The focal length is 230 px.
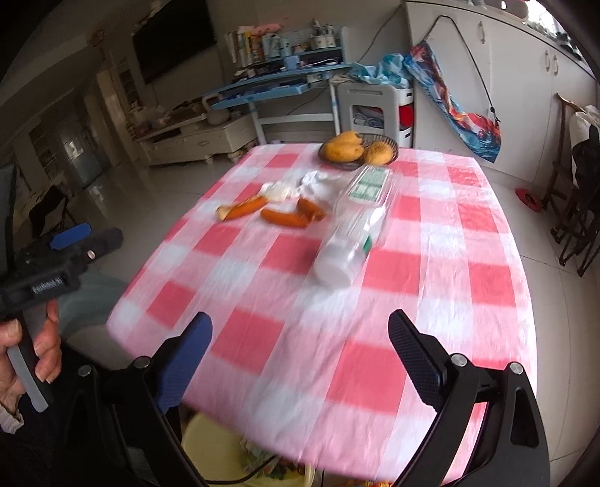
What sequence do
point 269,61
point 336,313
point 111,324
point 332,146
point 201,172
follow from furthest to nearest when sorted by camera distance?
point 201,172 → point 269,61 → point 332,146 → point 111,324 → point 336,313

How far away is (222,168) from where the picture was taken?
1.557m

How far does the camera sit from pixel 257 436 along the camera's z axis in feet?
0.427

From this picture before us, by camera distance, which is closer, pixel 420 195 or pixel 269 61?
pixel 420 195

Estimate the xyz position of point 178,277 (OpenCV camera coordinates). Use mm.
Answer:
(-152, 33, 260)

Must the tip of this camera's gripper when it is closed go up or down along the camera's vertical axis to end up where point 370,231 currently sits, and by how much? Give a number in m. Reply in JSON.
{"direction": "up", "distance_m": 0.055}

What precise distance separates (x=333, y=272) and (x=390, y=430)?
0.442ft

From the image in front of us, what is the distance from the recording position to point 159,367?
6.3 centimetres

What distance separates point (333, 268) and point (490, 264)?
18.1 cm

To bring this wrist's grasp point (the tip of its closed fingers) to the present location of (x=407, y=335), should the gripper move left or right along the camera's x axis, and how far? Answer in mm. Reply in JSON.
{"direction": "right", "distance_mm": 45}

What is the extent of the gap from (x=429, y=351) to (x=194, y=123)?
75.57 inches

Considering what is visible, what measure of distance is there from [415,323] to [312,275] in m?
0.110

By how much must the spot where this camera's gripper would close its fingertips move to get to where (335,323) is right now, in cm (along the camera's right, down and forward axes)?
(2.9, 2.6, 6.1)

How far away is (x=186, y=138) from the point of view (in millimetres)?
1545

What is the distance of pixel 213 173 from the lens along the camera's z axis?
5.002ft

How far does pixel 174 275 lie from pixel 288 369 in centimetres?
19.2

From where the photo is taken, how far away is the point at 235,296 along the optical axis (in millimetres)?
229

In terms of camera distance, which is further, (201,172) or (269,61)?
(201,172)

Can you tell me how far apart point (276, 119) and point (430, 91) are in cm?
98.8

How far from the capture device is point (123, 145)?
2736 millimetres

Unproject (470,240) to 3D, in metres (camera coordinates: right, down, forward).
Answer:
(0.199, -0.013, 0.215)

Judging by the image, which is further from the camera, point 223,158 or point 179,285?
point 223,158

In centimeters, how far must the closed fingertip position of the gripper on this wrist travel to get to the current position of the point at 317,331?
6.8

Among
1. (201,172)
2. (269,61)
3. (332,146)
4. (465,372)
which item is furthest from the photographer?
(201,172)

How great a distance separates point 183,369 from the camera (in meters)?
0.073

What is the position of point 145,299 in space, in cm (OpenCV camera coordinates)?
(-19.6, 6.1, 24.2)

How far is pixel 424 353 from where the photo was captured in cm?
7.1
